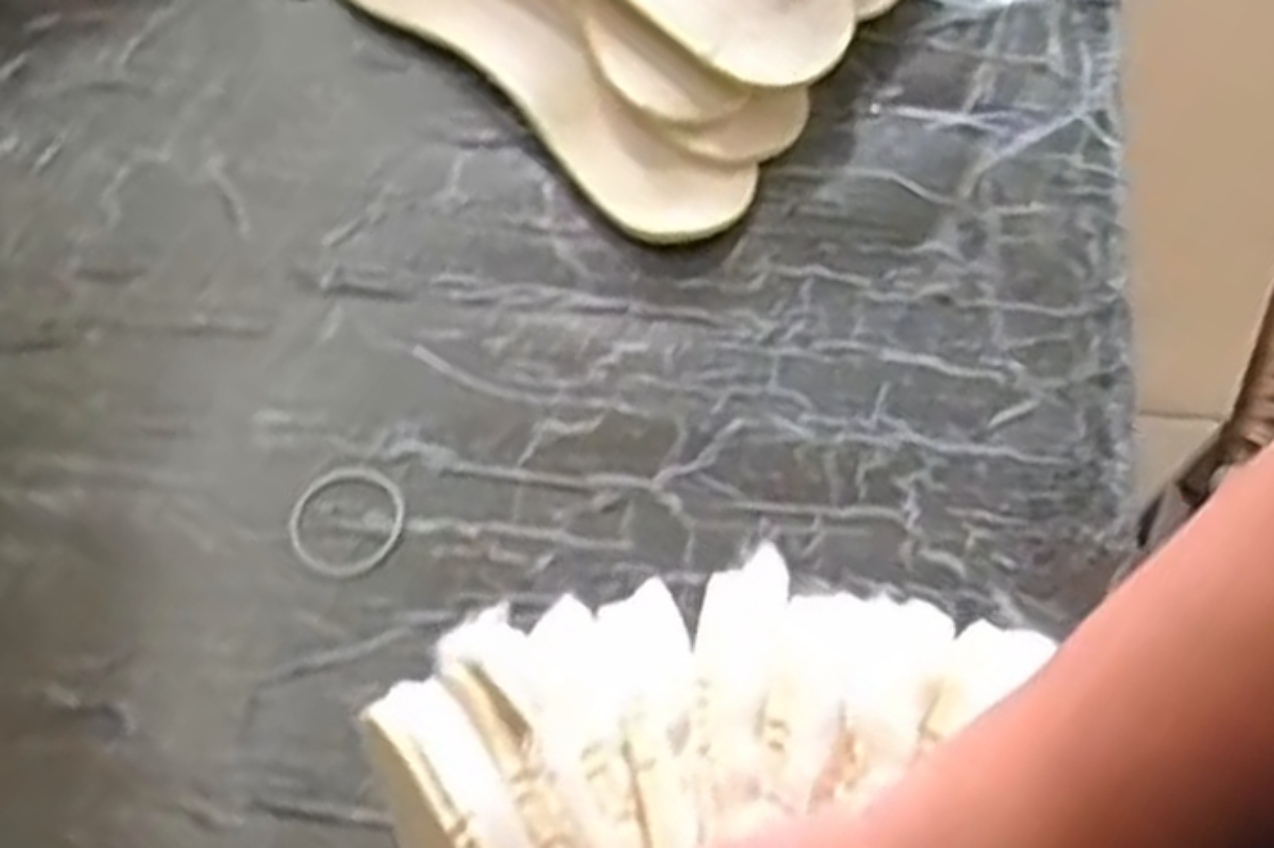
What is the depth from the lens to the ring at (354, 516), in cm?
56.5
